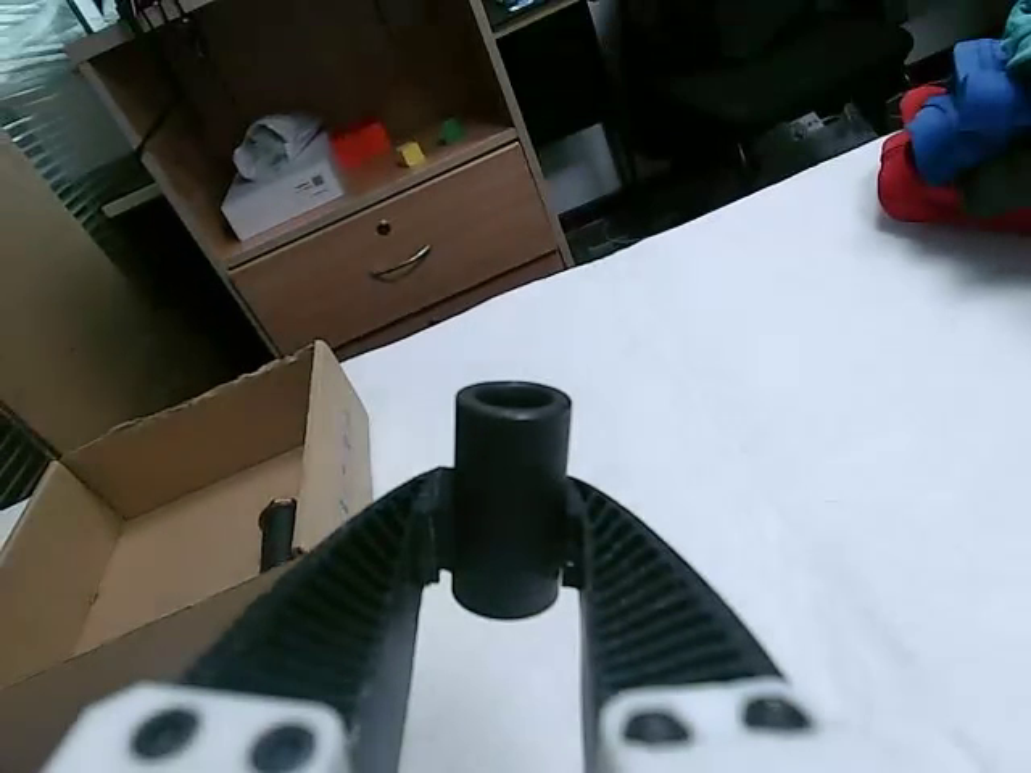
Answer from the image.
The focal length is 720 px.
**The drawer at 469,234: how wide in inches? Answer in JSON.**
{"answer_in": 7.4}

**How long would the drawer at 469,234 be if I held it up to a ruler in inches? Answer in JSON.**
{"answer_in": 19.8}

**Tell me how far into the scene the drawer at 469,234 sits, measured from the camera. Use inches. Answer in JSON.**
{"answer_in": 46.3}

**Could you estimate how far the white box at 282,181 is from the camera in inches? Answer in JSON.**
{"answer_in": 45.8}

